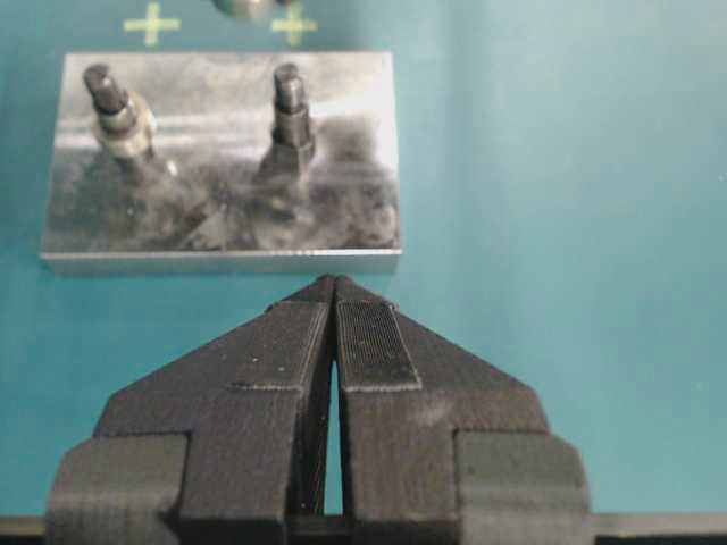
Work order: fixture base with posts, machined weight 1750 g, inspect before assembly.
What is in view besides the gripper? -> Metal block, two pegs, yellow crosses, teal surface
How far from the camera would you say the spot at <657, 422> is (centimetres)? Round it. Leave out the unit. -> 29
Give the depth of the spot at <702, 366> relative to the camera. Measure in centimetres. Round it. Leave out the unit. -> 30
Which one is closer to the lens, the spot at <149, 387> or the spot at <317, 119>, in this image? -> spot at <149, 387>
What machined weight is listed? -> The listed machined weight is 1750 g.
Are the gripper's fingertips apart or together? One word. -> Together
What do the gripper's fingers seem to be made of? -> They seem to be made of dark plastic, with fine layered lines.
